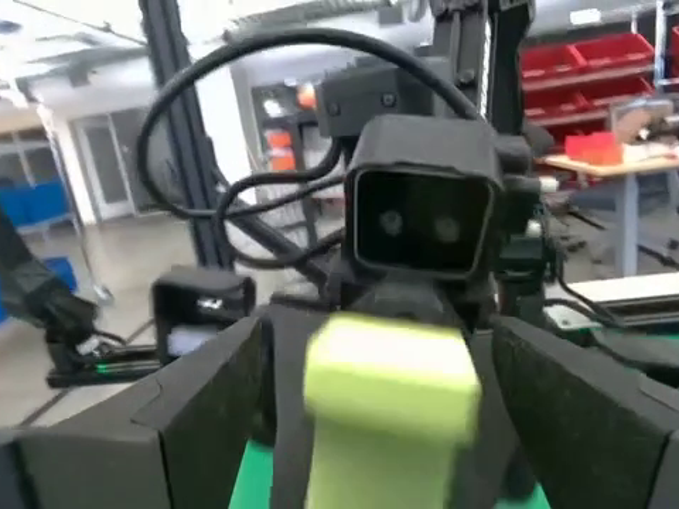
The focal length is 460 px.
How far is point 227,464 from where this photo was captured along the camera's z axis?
82 millimetres

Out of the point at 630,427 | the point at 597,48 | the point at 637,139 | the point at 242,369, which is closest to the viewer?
the point at 630,427

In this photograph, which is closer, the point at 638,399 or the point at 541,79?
the point at 638,399

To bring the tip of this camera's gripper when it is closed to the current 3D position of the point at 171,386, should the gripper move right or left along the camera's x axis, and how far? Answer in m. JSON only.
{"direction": "left", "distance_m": 0.035}

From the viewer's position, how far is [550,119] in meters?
3.393

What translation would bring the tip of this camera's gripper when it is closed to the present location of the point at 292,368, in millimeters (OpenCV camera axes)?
(-23, 14, 23)

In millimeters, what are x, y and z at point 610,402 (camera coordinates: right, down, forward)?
(39, 21, 66)

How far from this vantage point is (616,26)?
3.164 metres

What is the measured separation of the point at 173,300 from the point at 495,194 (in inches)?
4.62

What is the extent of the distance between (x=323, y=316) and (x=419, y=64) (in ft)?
0.363

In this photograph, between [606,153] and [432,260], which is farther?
[606,153]

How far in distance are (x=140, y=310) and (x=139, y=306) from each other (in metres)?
0.095

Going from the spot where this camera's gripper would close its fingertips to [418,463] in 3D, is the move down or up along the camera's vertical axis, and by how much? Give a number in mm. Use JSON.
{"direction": "down", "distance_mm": 21}

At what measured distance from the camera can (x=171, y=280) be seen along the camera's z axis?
16.1cm

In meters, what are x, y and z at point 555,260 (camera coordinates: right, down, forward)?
(0.246, 0.008, 0.522)

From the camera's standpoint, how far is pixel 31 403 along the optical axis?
2.088 meters

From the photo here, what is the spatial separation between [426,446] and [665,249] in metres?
3.208

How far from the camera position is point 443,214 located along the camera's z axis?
0.147m

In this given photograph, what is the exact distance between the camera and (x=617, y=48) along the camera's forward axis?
318.2cm

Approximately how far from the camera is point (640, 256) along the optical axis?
2718mm

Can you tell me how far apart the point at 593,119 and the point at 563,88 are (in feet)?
1.039

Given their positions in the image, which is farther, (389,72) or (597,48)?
(597,48)

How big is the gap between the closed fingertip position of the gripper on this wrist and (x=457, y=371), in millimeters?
32

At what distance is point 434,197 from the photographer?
14.4cm

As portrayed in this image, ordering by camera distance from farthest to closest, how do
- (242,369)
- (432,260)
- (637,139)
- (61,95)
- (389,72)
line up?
(61,95)
(637,139)
(389,72)
(432,260)
(242,369)

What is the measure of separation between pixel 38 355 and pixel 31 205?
38.35 inches

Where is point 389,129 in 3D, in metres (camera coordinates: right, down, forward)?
(0.016, -0.041, 0.151)
